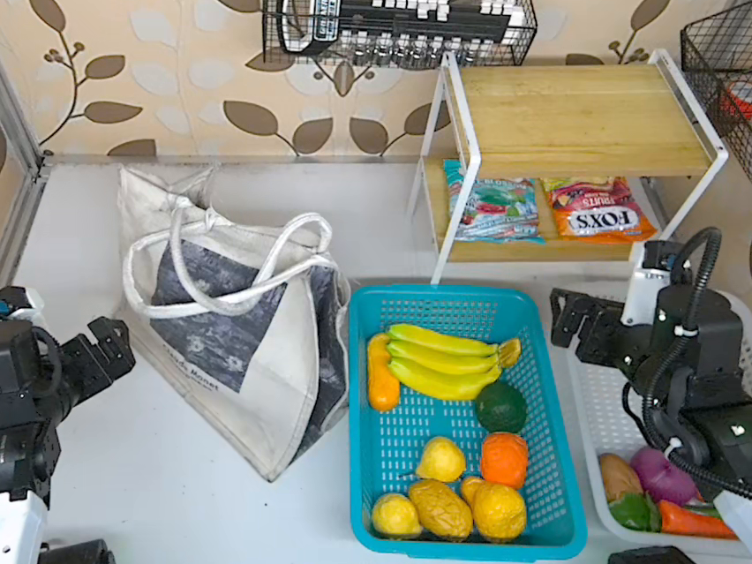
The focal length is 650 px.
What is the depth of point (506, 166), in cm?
76.2
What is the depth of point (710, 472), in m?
0.504
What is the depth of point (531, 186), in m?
0.951
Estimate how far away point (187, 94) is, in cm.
114.7
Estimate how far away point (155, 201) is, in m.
0.811
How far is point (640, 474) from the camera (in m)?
0.803
